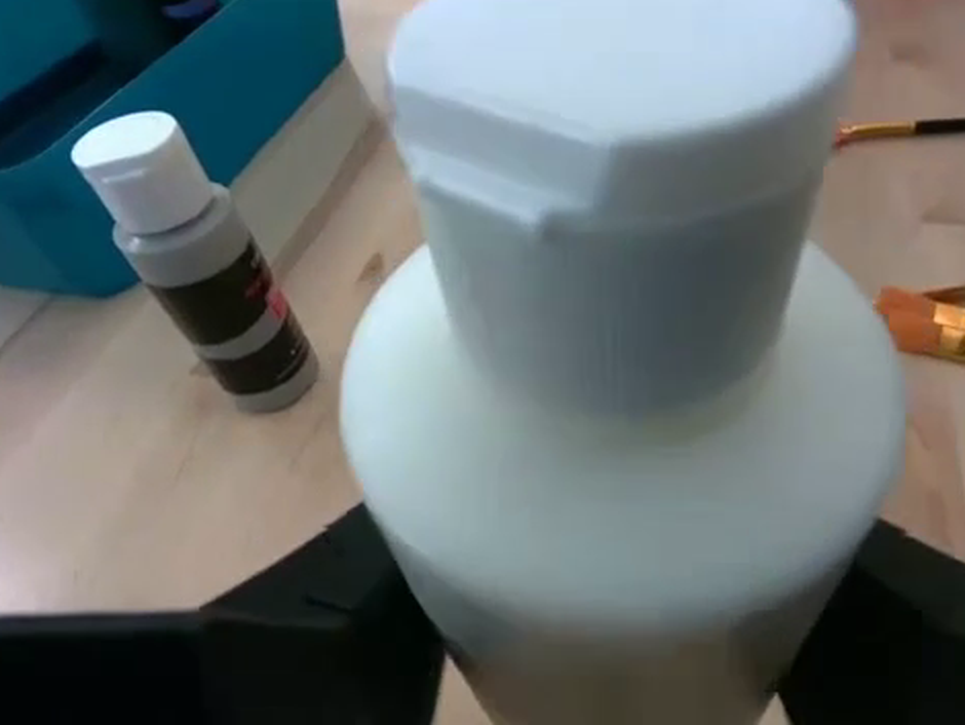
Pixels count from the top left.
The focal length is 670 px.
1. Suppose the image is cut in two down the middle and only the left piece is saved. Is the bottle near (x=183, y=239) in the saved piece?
yes
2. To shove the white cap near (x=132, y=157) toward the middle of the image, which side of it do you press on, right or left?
left
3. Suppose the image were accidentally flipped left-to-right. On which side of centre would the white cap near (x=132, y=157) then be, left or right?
right
